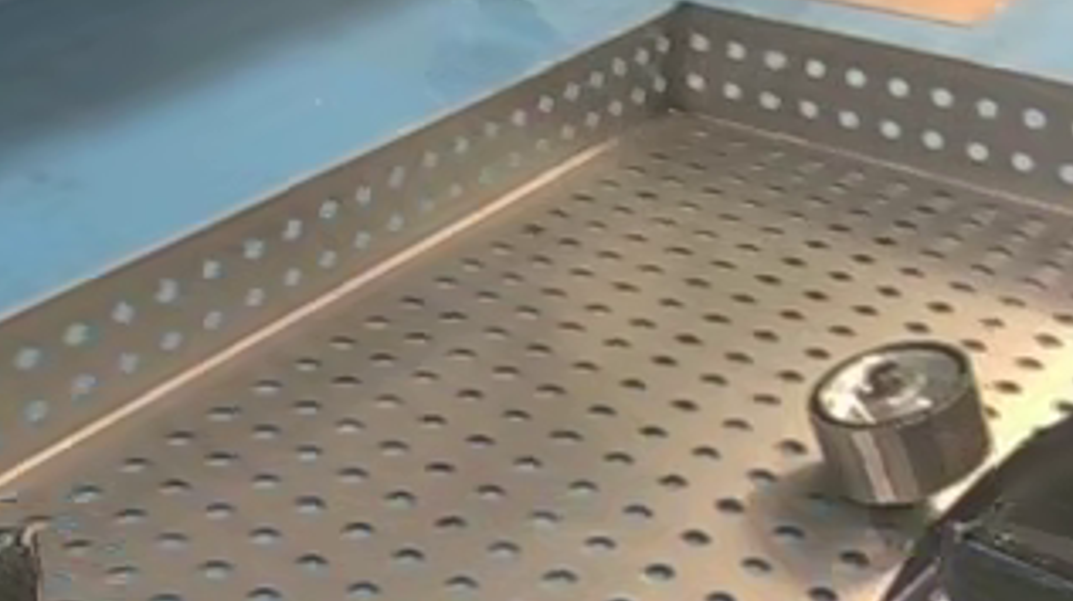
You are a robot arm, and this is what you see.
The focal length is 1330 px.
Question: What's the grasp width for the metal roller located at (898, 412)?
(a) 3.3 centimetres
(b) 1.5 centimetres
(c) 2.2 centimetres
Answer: (a)

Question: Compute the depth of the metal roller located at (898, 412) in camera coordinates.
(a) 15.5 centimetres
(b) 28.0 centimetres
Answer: (b)

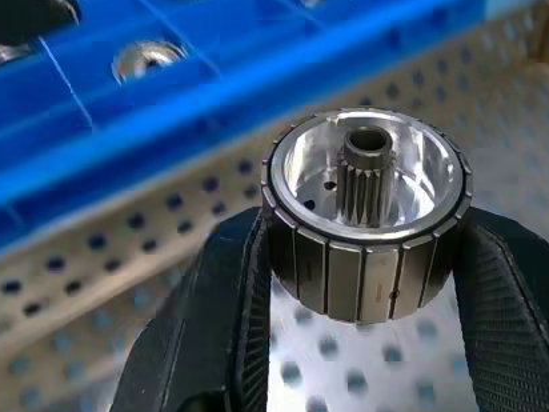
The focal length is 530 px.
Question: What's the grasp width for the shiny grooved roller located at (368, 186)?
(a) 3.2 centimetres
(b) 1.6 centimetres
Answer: (a)

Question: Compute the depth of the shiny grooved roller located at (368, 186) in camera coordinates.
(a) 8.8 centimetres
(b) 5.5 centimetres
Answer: (a)

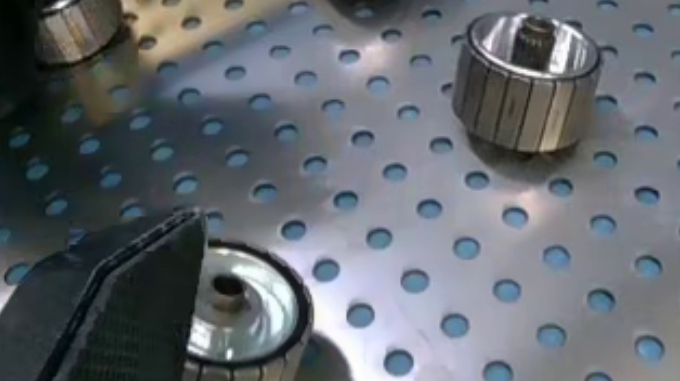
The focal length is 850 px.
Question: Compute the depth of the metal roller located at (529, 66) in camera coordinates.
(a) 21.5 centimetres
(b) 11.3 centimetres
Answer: (a)

